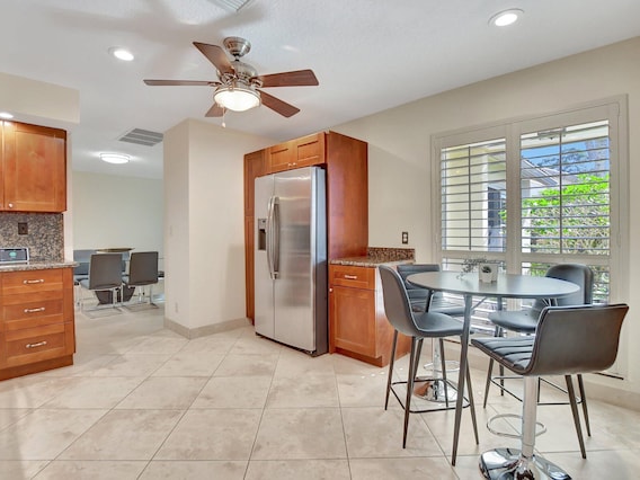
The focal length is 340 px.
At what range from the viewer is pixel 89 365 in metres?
3.18

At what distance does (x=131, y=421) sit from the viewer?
2.22 metres

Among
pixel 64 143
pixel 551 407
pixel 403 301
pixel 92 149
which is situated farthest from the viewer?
pixel 92 149

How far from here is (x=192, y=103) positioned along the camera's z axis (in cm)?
347

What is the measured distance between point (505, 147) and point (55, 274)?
158 inches

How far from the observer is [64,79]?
2.98 meters

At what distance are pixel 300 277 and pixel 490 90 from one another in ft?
7.91

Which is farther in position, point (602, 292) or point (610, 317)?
point (602, 292)

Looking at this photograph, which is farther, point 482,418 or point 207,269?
point 207,269

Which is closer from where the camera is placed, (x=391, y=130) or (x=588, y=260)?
(x=588, y=260)

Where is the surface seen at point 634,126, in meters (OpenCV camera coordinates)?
(2.10, -0.76, 2.19)

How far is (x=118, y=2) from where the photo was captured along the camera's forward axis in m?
2.00

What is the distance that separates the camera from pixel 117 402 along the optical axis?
2.47 m

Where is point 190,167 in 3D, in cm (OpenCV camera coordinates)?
(-147, -83, 396)

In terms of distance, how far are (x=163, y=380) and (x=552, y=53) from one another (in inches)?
154

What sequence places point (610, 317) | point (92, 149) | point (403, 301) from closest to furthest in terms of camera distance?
point (610, 317), point (403, 301), point (92, 149)

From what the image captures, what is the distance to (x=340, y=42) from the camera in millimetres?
2361

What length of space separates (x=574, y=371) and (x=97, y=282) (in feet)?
19.1

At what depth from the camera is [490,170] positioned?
2.85 meters

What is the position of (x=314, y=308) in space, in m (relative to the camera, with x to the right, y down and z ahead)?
(-0.05, 0.67, 3.33)

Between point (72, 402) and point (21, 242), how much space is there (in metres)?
1.81

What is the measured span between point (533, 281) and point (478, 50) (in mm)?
1673

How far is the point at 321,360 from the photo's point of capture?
3254 mm
